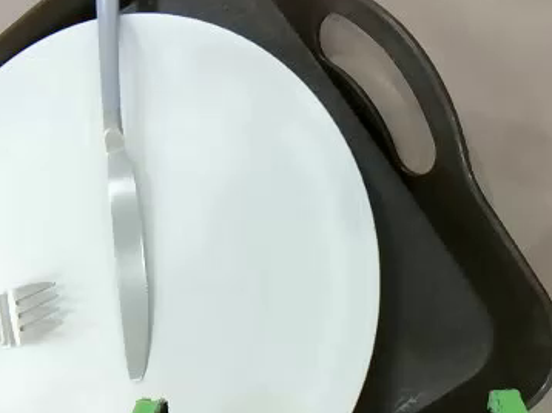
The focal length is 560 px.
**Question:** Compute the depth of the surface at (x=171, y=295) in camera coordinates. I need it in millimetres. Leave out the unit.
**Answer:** 240

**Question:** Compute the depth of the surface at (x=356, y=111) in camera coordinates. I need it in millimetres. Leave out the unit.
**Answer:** 252

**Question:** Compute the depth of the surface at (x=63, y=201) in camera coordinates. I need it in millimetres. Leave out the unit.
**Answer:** 258

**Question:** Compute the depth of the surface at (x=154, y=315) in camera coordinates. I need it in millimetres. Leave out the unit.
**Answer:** 241

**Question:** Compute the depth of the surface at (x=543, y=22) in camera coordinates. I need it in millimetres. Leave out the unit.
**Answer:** 243

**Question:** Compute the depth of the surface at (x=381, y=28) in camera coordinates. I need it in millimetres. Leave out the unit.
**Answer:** 223

